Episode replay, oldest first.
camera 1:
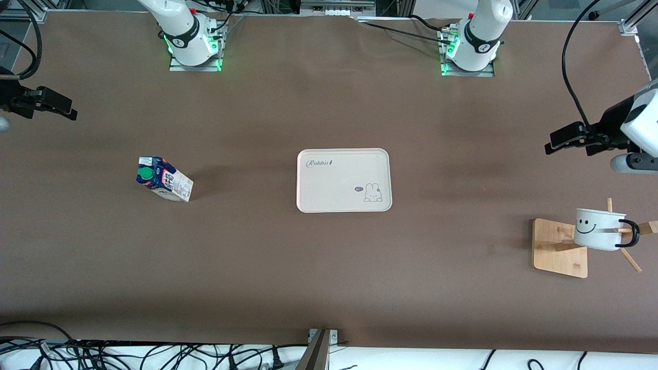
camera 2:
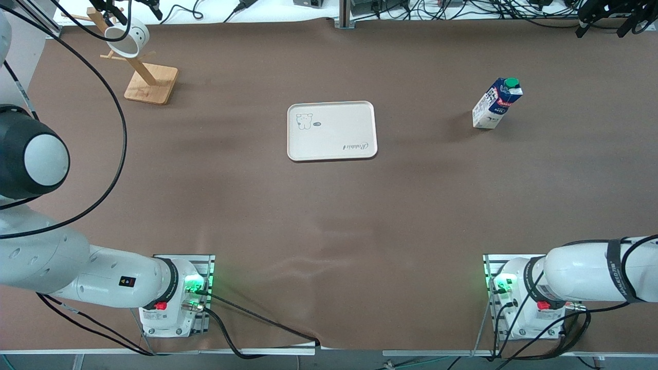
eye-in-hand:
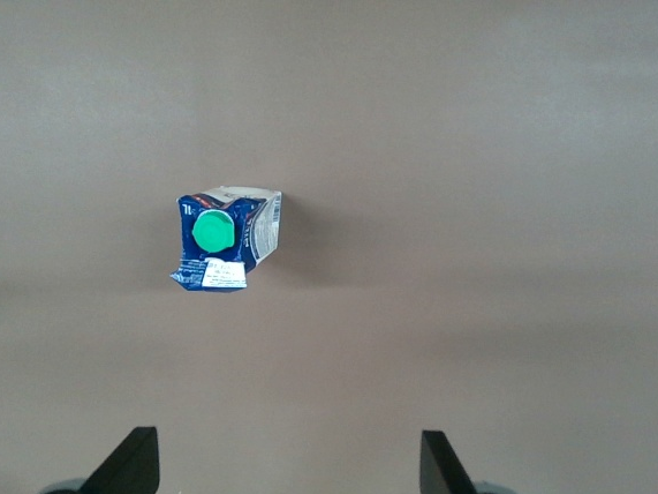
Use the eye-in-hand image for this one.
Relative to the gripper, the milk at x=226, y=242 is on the left.
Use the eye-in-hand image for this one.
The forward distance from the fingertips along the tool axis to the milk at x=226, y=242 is 20.2 centimetres.
